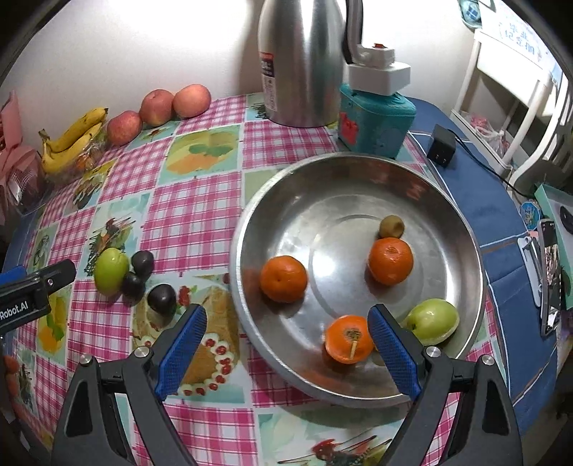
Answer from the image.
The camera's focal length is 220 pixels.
<question>how far past point [229, 73] is point [451, 115], depth-wise
Round it.</question>
<answer>about 5 cm</answer>
<question>Along the viewing direction, how far away is the black charger at pixel [442, 145]? Round it.</question>
<answer>about 23 cm</answer>
<question>What depth would a depth sensor at the camera report for the teal box at pixel [376, 122]? Round it.</question>
<answer>about 20 cm</answer>
<question>Give me the range from the camera to point [465, 196]. Round it.</question>
<answer>about 23 cm</answer>
<question>Determine the distance from the small kiwi at pixel [392, 226] to the black charger at pixel [442, 145]. Round it.</question>
<answer>about 19 cm</answer>
<question>What's the camera's distance to the small kiwi at pixel [392, 226]? Round it.</question>
<answer>about 18 cm</answer>
<question>Quick one: the green apple at pixel [433, 320] or the steel bowl at pixel [447, 201], which is farther out from the camera?</question>
<answer>the steel bowl</answer>
